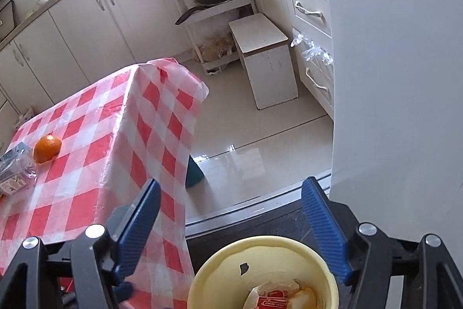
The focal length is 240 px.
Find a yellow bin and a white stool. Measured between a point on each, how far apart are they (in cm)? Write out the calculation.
Yellow bin: pixel (219, 290), depth ≈ 35.7 cm
White stool: pixel (261, 43), depth ≈ 81.5 cm
Gap across the image ≈ 59.1 cm
Depth gap = 81.5 − 35.7 = 45.8 cm
Distance = √(gap across the image² + depth gap²) = √(59.1² + 45.8²) = 74.8 cm
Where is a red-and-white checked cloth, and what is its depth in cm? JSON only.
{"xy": [125, 130], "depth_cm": 36.9}
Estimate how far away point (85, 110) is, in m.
0.457
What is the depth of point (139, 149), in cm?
41.2
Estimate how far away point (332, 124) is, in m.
0.788
